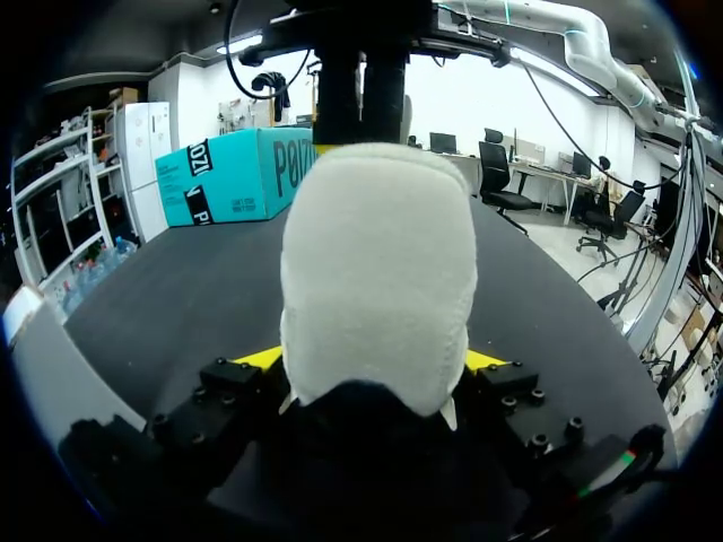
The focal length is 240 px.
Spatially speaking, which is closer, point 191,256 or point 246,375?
point 246,375

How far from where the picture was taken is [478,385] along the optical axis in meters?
0.069

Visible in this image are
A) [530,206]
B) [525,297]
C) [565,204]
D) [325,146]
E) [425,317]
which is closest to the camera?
[425,317]

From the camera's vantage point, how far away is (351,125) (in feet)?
0.369

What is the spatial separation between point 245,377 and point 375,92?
13.8 cm

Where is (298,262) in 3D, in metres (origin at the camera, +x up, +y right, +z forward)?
(0.001, -0.018, 0.061)

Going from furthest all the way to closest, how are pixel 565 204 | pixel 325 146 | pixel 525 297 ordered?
pixel 565 204, pixel 525 297, pixel 325 146

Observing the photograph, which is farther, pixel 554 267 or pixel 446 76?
pixel 446 76

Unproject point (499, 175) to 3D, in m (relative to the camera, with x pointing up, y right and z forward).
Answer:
(0.905, 1.339, 2.009)

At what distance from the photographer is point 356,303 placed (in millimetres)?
58

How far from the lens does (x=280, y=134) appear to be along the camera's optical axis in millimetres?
373

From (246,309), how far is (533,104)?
4.176 metres

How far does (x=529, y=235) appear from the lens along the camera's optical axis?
218.8 cm

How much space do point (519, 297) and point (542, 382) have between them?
97mm

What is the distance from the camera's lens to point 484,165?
2045mm

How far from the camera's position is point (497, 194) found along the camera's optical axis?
2.039 metres

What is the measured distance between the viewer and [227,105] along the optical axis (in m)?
2.460

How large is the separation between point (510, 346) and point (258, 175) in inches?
15.38

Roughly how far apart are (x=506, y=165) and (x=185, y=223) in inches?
108.42

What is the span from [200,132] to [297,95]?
62.47 inches

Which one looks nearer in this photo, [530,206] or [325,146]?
[325,146]

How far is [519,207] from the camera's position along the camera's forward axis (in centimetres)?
190.4

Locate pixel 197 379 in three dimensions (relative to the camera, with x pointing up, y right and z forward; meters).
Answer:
(-0.077, -0.114, 0.116)
